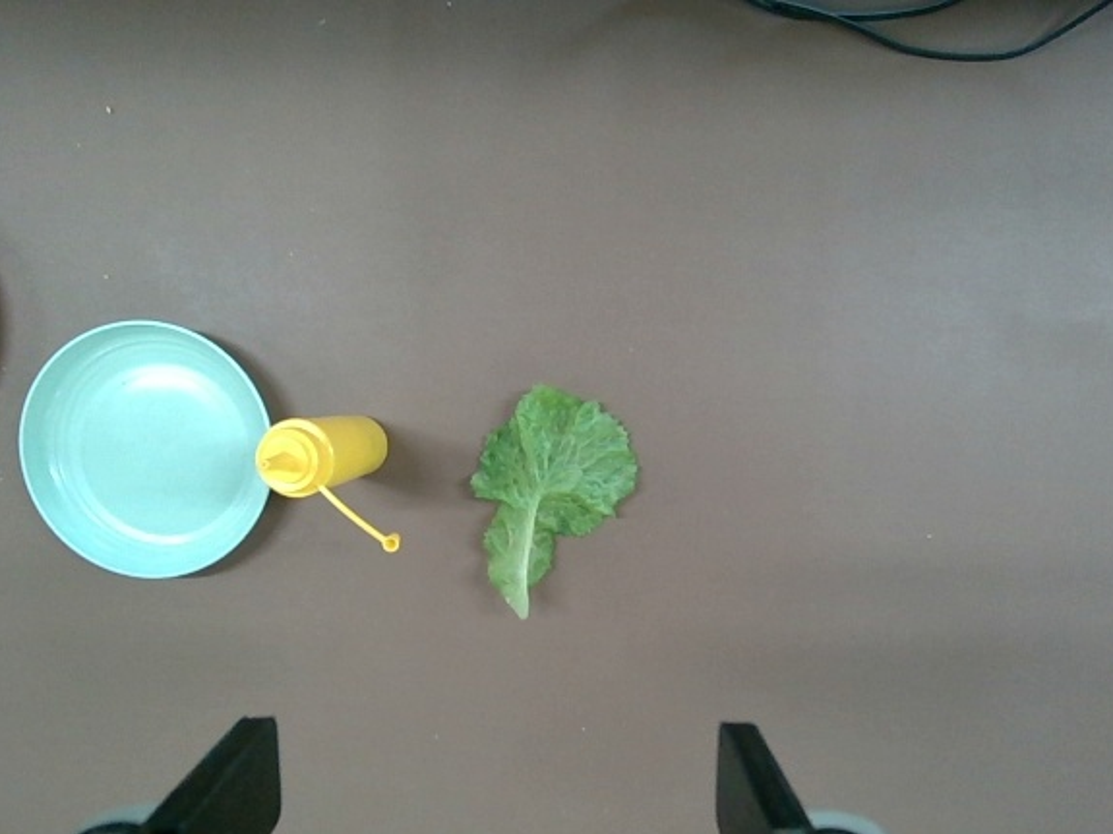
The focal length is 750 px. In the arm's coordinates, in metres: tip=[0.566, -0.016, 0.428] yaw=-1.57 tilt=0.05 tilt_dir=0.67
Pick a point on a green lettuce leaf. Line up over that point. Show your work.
Green lettuce leaf: pixel (556, 469)
Spot straight below the gripper: (554, 505)
Offset right in the image ~ 0.002 m
Offset up in the image ~ 0.028 m
Image right, in the arm's axes = (cos(yaw), sin(yaw)) = (cos(-1.57), sin(-1.57)) = (0.001, -1.000)
Image up, in the arm's axes = (-sin(yaw), cos(yaw)) = (1.000, 0.001)
Move = offset right * image right + offset up * image up = 0.002 * (0.001, -1.000) + 0.028 * (1.000, 0.001) = (0.028, -0.002) m
Goal = tip + move = (0.566, -0.016) + (0.028, -0.002) = (0.594, -0.018) m
Length of the move = sqrt(0.028**2 + (-0.002)**2) = 0.028 m
Lined up before the move (within 0.02 m)? 0.028 >= 0.02, so no
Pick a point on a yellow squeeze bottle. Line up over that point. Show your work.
Yellow squeeze bottle: pixel (306, 455)
Spot straight below the gripper: (554, 505)
Offset right in the image ~ -0.142 m
Offset up in the image ~ 0.048 m
Image right, in the arm's axes = (cos(yaw), sin(yaw)) = (cos(-1.57), sin(-1.57)) = (0.001, -1.000)
Image up, in the arm's axes = (-sin(yaw), cos(yaw)) = (1.000, 0.001)
Move = offset right * image right + offset up * image up = -0.142 * (0.001, -1.000) + 0.048 * (1.000, 0.001) = (0.048, 0.142) m
Goal = tip + move = (0.566, -0.016) + (0.048, 0.142) = (0.614, 0.126) m
Length of the move = sqrt(0.048**2 + 0.142**2) = 0.150 m
Lined up before the move (within 0.02 m)? 0.150 >= 0.02, so no
